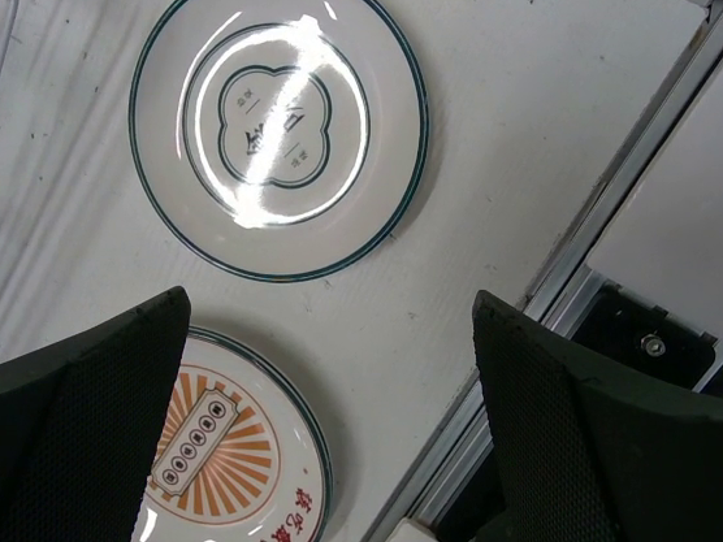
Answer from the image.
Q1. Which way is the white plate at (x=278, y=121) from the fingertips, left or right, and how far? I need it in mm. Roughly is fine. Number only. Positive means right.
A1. -38

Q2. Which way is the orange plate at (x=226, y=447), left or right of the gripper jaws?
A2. left

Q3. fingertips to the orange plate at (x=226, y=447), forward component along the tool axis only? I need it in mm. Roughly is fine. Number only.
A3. 31

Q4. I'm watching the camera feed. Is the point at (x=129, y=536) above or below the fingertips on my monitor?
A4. below

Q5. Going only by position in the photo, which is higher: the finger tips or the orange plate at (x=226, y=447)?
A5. the finger tips

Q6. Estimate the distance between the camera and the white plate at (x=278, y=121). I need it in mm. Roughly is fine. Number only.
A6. 306

